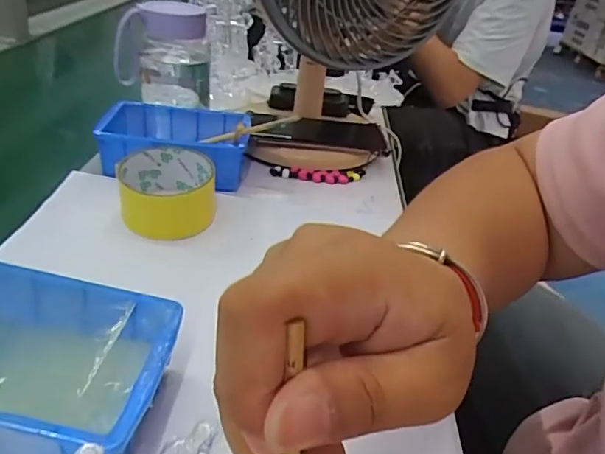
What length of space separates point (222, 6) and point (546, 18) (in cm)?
67.4

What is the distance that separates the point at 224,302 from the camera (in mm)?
121

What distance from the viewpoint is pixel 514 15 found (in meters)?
0.963

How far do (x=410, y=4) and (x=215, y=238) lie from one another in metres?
0.309

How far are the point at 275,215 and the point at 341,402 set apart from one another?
365 millimetres

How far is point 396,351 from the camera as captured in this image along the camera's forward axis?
0.463 feet

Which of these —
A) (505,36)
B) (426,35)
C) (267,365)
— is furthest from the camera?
(505,36)

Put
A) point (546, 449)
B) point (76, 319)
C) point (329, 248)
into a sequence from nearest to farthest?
point (329, 248)
point (76, 319)
point (546, 449)

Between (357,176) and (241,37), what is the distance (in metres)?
0.432

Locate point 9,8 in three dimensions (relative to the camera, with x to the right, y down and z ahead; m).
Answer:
(-0.526, -0.393, 0.903)

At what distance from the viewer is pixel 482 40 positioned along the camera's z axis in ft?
3.191

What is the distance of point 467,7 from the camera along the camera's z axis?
3.302 ft

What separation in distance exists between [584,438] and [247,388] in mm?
396

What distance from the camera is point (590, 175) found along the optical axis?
27.4cm

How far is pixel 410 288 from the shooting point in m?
0.140

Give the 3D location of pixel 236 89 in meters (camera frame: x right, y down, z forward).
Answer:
(-0.098, -0.206, 0.754)

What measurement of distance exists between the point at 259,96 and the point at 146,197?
0.419 m

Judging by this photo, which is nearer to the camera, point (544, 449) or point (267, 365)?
point (267, 365)

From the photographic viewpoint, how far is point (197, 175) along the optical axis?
48.2 cm

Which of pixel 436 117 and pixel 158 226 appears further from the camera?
pixel 436 117

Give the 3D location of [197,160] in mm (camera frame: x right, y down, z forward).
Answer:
(-97, -62, 468)

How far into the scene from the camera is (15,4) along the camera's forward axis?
2.957ft

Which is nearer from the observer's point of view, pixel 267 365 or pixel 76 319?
pixel 267 365
